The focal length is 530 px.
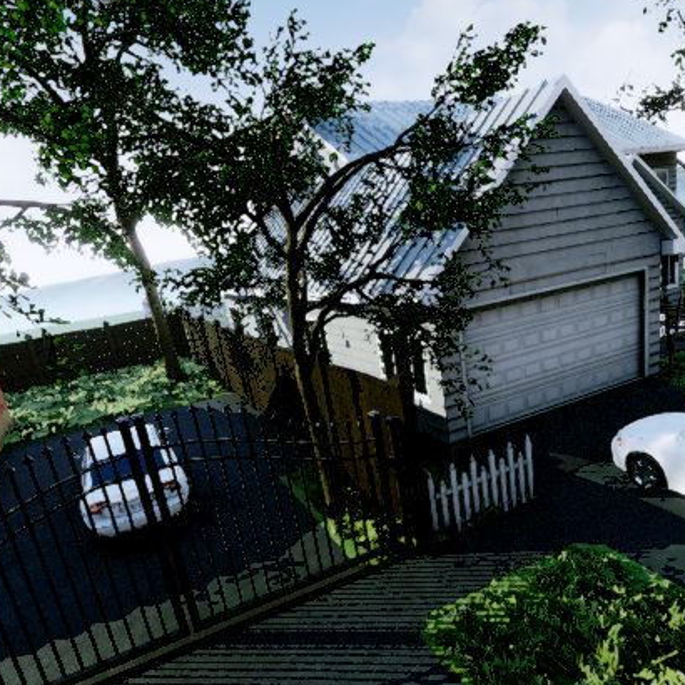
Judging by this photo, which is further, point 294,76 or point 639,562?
point 294,76

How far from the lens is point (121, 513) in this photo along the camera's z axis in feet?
29.0

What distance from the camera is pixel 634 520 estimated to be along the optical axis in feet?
24.3

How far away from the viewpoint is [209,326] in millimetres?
20478

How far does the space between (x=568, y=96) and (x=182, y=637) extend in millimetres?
10732

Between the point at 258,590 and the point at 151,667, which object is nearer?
the point at 151,667

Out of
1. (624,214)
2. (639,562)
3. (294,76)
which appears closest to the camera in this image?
(639,562)

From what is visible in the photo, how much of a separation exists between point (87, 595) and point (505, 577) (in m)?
6.06

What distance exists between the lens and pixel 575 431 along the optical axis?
10.1 metres

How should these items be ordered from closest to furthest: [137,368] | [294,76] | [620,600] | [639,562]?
[620,600] → [639,562] → [294,76] → [137,368]

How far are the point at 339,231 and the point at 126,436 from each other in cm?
543

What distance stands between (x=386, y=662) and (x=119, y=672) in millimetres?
3238

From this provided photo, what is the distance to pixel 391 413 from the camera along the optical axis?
25.3 feet

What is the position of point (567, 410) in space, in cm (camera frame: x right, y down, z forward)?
(468, 143, 1071)

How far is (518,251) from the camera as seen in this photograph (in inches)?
401

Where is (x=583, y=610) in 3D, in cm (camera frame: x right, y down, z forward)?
(284, 315, 577)

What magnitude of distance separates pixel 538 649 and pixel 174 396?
1679 centimetres

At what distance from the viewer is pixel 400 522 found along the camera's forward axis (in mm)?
8182

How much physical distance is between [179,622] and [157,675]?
61 cm

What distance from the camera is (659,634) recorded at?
17.4ft

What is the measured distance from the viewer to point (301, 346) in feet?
29.0

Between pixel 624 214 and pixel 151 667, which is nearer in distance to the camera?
pixel 151 667

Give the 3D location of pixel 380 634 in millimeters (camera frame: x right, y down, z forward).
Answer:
(455, 3494, 6003)
